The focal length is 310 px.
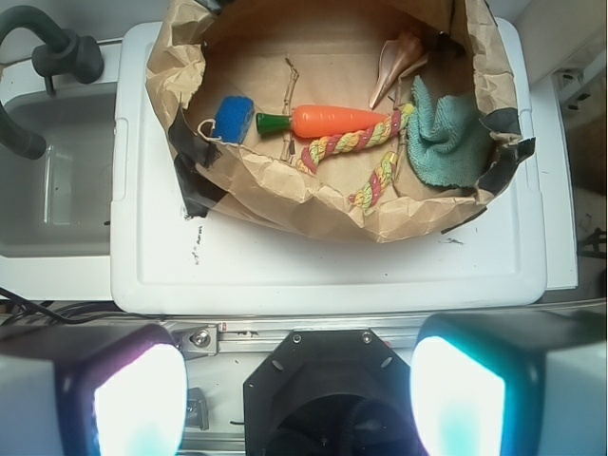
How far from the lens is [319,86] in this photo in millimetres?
301

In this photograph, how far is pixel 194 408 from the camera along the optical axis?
27.9 cm

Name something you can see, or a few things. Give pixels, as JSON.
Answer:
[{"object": "paper basket", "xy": [286, 195]}, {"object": "white lid", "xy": [286, 262]}]

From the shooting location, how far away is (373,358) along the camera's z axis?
0.24m

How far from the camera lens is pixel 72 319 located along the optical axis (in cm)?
29.8

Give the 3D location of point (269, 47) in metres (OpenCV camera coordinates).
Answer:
(-0.019, -0.184, 0.303)

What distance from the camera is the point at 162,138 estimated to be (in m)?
0.30

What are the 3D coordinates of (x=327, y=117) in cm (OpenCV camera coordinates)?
(3.5, -10.4, 28.0)

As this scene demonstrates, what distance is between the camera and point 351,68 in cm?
30.3

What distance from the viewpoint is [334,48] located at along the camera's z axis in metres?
0.30

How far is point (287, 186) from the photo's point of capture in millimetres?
177
